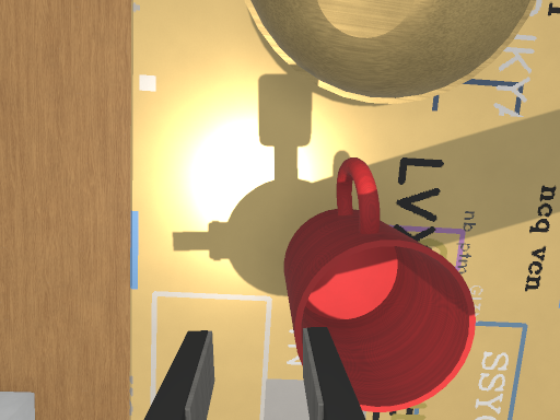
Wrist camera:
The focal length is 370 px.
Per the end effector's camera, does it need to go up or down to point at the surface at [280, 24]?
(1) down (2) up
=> 2
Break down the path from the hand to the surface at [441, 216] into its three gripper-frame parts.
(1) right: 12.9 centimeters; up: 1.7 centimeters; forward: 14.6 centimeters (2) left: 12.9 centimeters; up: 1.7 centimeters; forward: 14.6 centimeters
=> 1
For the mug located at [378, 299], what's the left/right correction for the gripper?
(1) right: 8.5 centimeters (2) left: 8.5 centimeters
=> 1
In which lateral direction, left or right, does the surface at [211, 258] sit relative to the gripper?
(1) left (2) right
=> 1
